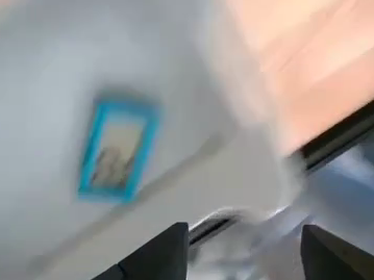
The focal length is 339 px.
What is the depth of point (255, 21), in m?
0.19
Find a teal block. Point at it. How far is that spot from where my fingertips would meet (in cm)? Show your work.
Where the fingertips would meet: pixel (243, 238), depth ≈ 11.0 cm
Teal block: pixel (118, 146), depth ≈ 20.6 cm
Ahead = object depth - fingertip depth = 20.6 - 11.0 = 9.6 cm
Right of the fingertips ≈ -6.8 cm
Down from the fingertips ≈ -3.9 cm
Distance = sqrt(ahead^2 + right^2 + down^2) = sqrt(9.6^2 + (-6.8)^2 + (-3.9)^2) = 12.4 cm
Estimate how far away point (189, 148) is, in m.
0.23
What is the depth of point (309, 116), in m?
0.25
